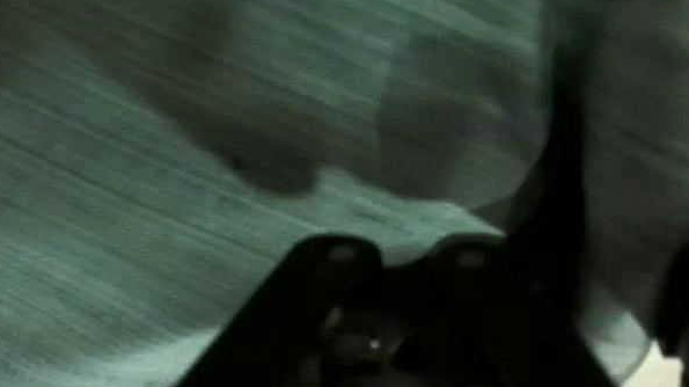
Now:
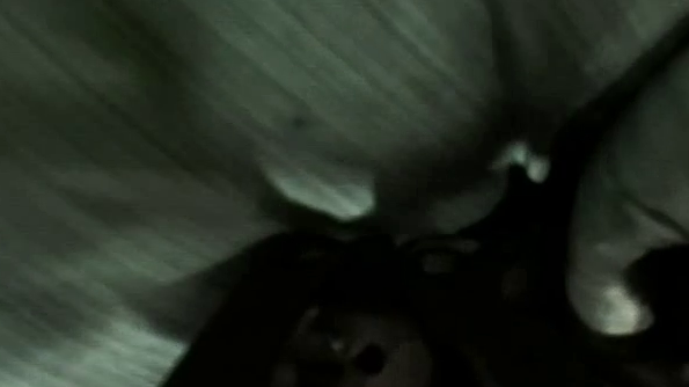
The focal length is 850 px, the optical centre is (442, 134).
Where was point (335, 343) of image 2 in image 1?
on the gripper
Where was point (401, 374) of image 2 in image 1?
on the gripper
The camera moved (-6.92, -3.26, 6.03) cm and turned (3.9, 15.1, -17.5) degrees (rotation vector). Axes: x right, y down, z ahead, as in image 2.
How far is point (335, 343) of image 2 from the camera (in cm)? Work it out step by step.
In image 1: it moves with the camera, so can't triangulate
Depth ≈ 11.5 cm
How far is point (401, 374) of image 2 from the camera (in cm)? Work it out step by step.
In image 1: it moves with the camera, so can't triangulate
Depth ≈ 10.9 cm
